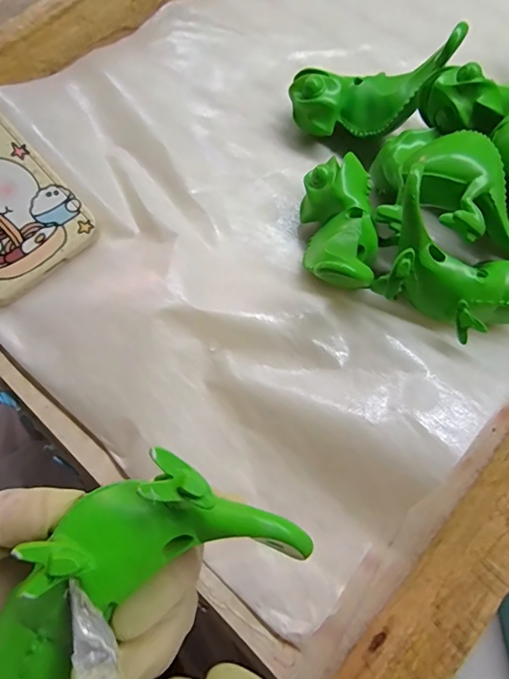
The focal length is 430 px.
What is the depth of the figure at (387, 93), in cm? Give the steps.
Opposite edges: (288, 91), (464, 38)
Actual size ≈ 10.9 cm
Apparent size = √((464 - 288)² + (91 - 38)²) = 184 px
Depth = focal length × actual size / apparent size = 430 × 10.9 / 184 = 25.5 cm
